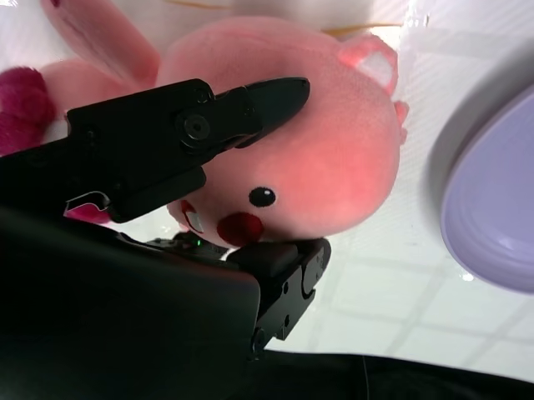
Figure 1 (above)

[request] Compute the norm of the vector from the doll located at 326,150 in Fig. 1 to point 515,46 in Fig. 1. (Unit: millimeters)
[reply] Around 132mm
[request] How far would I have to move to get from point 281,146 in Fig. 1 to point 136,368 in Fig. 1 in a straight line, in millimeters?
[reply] Around 84mm
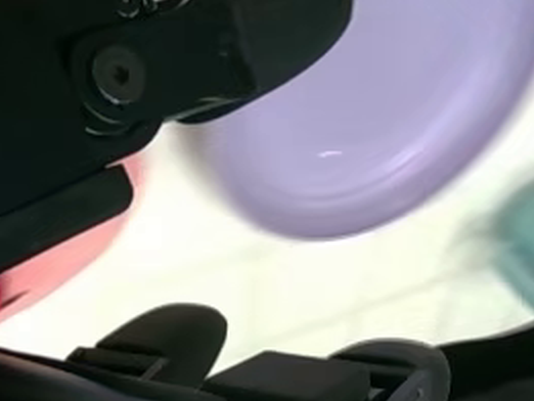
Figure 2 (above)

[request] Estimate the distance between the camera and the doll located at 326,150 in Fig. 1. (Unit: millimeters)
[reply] Around 123mm
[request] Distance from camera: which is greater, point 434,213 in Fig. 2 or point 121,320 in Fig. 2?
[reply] Point 434,213 in Fig. 2
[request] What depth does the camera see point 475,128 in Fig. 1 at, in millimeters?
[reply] Around 201mm
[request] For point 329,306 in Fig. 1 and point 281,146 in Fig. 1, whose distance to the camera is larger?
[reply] Point 329,306 in Fig. 1
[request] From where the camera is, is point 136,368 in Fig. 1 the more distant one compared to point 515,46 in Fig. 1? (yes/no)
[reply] No
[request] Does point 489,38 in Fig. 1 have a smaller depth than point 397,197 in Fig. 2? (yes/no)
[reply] Yes
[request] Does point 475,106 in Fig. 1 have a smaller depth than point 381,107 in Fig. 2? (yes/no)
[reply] Yes
